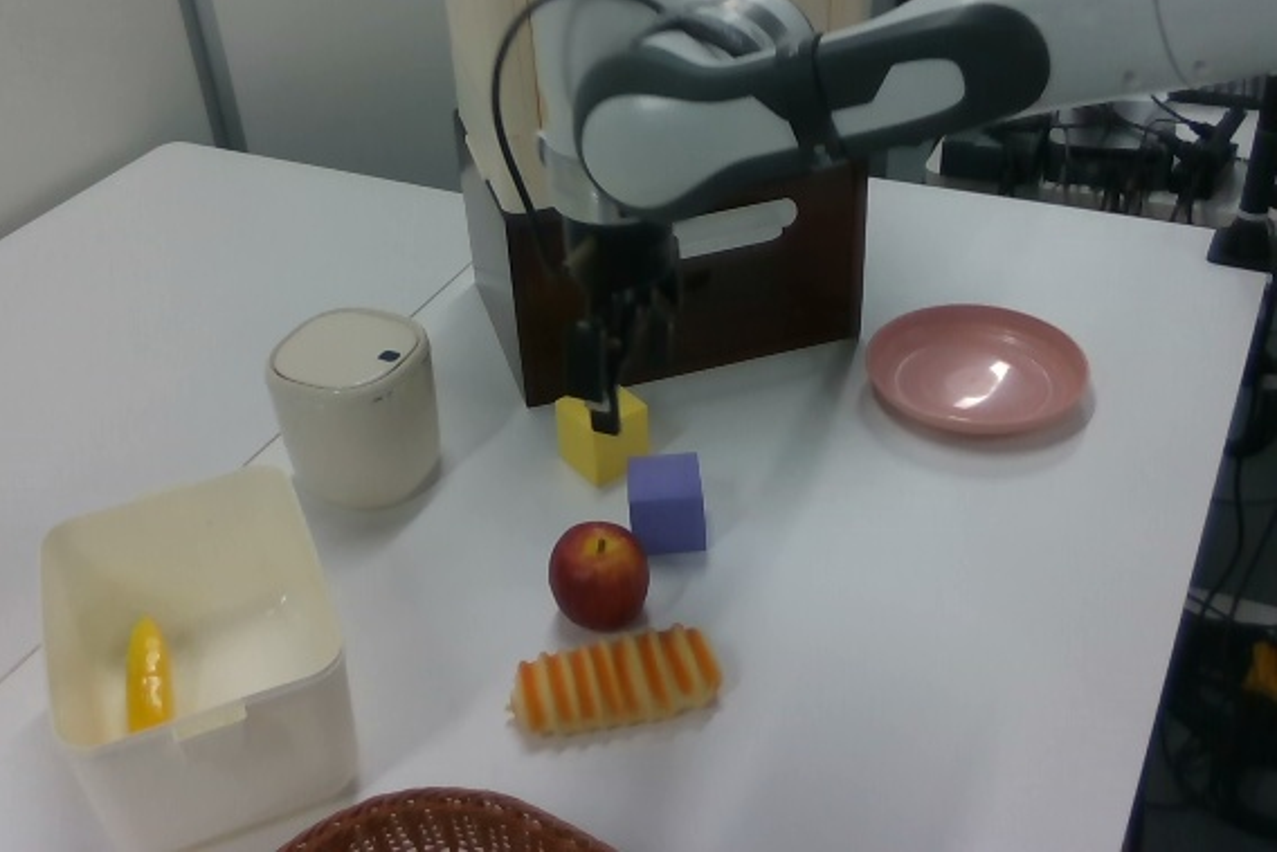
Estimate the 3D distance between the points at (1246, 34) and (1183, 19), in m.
0.03
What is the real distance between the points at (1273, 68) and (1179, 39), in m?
0.05
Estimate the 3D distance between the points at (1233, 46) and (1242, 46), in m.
0.004
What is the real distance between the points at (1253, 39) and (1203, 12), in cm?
2.5
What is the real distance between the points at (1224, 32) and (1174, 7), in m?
0.02
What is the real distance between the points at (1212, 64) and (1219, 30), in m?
0.02
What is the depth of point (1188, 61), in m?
0.64
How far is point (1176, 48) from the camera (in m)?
0.63
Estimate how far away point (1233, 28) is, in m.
0.61
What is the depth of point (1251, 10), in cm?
60.6
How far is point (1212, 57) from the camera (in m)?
0.63
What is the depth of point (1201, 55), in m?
0.63
